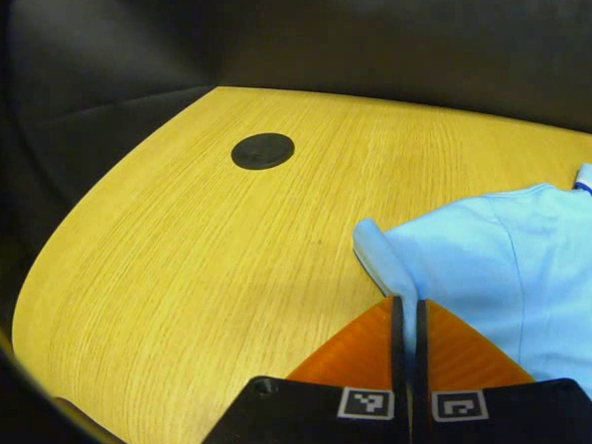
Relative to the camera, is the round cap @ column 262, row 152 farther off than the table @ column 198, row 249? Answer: yep
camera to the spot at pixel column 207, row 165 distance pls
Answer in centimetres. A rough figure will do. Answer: 26 centimetres
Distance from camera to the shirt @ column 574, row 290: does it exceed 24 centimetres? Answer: nope
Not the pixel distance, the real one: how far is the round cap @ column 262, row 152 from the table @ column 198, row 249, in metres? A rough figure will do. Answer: 0.11 metres
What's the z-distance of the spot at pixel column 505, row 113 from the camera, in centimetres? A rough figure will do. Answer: 27 centimetres
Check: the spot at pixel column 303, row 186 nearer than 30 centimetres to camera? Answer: yep
